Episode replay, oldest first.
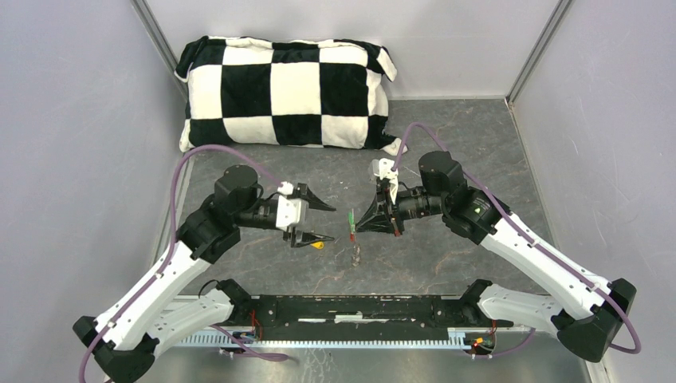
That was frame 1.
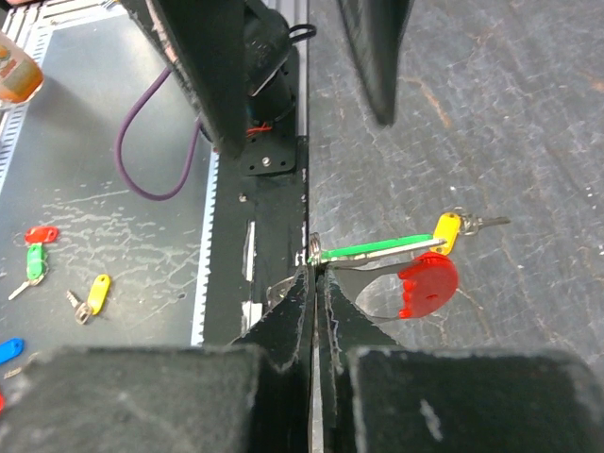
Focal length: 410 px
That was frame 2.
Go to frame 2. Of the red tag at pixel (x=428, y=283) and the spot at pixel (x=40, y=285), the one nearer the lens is the red tag at pixel (x=428, y=283).
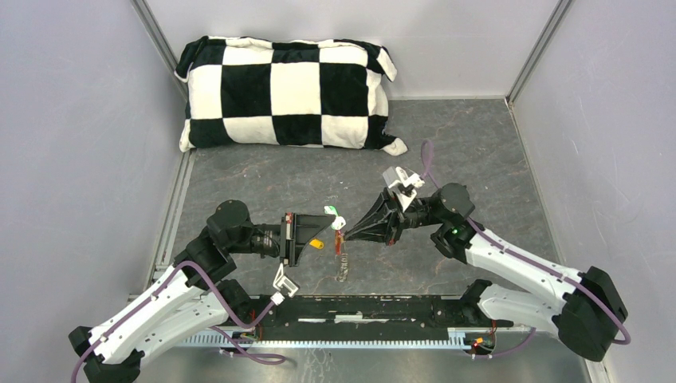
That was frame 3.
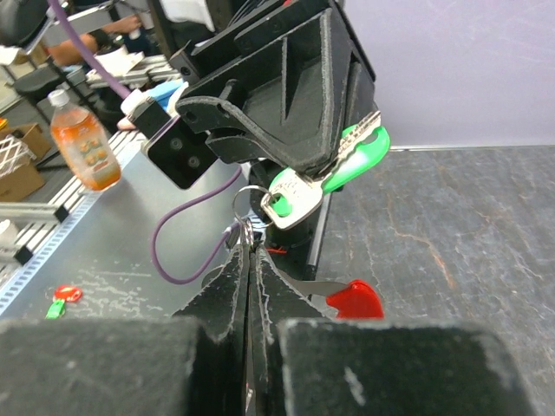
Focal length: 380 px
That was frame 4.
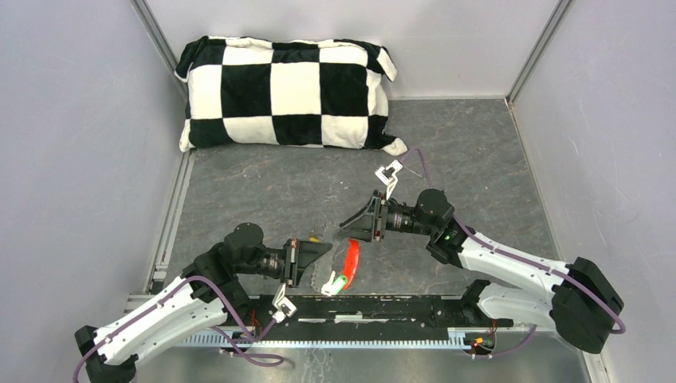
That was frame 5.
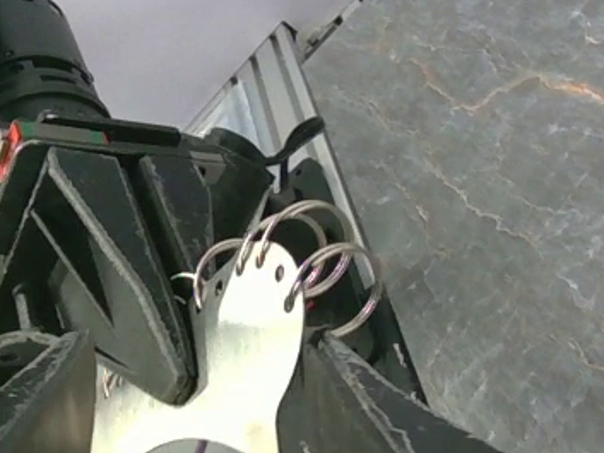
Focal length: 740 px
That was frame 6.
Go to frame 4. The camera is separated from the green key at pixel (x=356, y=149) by 5.1 in.
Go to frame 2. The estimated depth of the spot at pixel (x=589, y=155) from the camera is 16.0 in.
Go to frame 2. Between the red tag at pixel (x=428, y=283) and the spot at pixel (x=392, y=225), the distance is 10.3 in.
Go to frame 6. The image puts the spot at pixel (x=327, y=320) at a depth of 18.8 in.
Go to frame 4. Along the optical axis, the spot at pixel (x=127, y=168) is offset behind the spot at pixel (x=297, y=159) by 26.6 in.
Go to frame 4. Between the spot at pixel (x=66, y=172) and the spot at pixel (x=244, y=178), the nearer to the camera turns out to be the spot at pixel (x=244, y=178).
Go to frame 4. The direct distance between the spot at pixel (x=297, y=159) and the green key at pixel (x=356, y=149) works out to 0.8 in.
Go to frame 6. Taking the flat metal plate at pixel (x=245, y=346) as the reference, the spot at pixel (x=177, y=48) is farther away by 22.5 in.
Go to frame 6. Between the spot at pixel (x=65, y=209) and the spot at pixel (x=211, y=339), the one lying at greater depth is the spot at pixel (x=65, y=209).
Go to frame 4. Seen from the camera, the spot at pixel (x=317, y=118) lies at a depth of 5.5 in.
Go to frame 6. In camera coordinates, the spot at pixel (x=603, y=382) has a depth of 13.7 in.
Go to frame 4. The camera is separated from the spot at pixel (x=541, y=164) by 23.3 in.
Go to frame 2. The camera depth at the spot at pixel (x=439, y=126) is 18.3 in.
